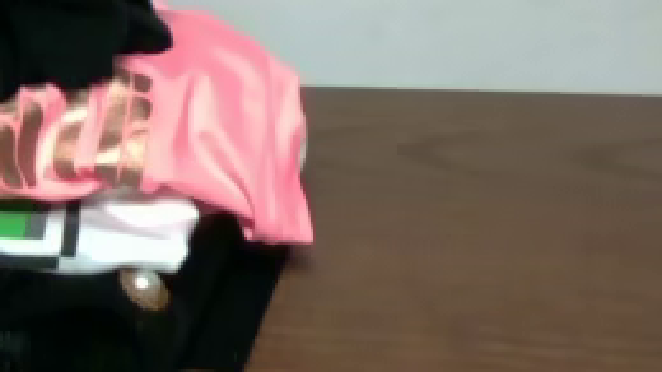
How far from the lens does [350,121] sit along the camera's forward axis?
575 mm

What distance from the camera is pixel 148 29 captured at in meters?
0.376

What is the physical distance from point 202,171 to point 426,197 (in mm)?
178

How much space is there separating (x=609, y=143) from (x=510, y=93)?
0.311ft

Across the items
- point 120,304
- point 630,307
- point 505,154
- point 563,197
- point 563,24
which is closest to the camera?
point 120,304

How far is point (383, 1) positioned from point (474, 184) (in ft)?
0.543

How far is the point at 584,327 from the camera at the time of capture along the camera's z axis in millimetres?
388

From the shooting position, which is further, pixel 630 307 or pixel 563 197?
pixel 563 197

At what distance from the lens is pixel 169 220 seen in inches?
13.25

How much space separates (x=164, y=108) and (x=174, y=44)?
0.173 feet

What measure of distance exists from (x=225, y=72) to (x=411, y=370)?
0.512 feet

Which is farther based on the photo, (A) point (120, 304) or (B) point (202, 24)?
(B) point (202, 24)

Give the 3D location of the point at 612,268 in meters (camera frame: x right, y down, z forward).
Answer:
(0.146, 0.043, 0.430)

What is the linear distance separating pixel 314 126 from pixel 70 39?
25.5 centimetres

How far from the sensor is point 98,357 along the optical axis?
323 millimetres

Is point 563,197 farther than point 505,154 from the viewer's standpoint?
No

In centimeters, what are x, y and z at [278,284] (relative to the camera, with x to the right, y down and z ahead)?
(-2.6, 4.9, 41.1)

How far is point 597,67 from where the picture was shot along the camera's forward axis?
2.015ft

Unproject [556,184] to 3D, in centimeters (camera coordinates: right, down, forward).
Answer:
(13.7, -0.1, 50.4)

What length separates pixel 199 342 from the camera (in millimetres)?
360

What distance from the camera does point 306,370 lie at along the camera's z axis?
1.167 feet

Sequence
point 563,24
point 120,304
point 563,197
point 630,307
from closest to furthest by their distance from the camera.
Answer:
point 120,304, point 630,307, point 563,197, point 563,24

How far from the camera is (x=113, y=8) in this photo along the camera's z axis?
34.4 cm
